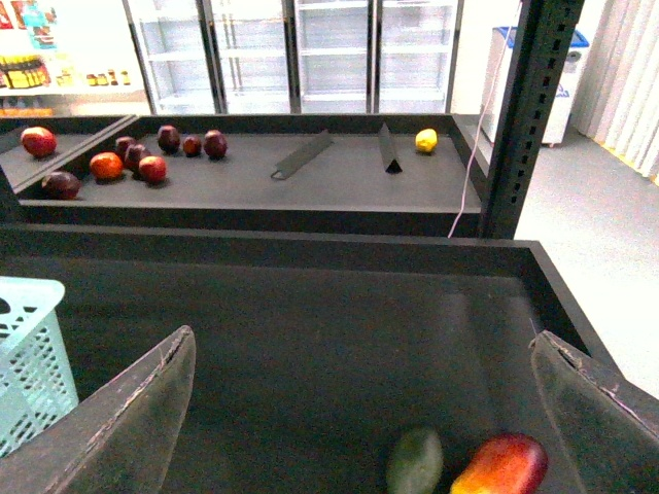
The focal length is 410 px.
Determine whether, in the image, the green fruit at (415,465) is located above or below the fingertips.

Below

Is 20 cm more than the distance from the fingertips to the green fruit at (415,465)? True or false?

False

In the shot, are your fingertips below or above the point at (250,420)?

Above

